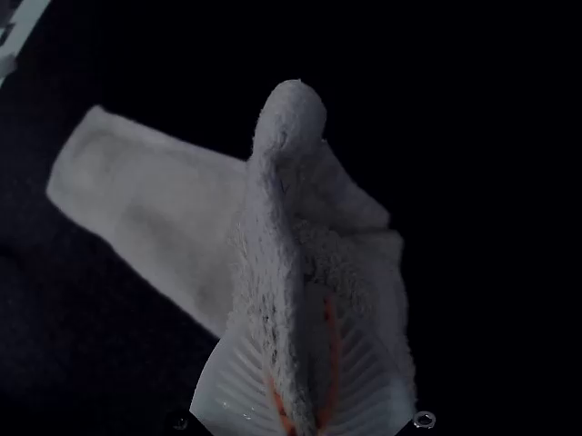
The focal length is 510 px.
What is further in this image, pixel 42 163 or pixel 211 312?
pixel 42 163

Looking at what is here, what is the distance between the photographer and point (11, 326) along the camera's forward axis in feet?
1.287

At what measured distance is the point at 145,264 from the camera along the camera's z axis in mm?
324

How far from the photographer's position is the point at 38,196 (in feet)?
1.371

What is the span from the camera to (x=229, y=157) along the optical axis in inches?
12.52

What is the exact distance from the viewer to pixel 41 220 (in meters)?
0.405

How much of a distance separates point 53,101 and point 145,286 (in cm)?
26.6

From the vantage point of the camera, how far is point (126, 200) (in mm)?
350

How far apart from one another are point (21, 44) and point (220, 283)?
534 millimetres

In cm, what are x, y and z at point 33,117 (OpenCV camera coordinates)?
(-29.1, -12.1, 46.8)

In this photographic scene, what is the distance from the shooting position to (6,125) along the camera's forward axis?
1.643 ft

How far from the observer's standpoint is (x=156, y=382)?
0.986ft

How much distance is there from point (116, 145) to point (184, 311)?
15.6cm

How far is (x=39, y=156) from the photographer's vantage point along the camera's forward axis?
437 millimetres

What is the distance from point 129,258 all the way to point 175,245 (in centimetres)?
4.3

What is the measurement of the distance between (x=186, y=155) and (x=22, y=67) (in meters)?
0.382

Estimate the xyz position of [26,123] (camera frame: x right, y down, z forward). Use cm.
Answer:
(-30.3, -11.7, 47.2)

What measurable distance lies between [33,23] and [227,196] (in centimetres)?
51.5

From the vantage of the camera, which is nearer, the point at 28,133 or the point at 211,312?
the point at 211,312

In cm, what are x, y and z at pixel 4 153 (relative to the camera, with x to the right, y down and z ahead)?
(-34.2, -8.6, 48.3)
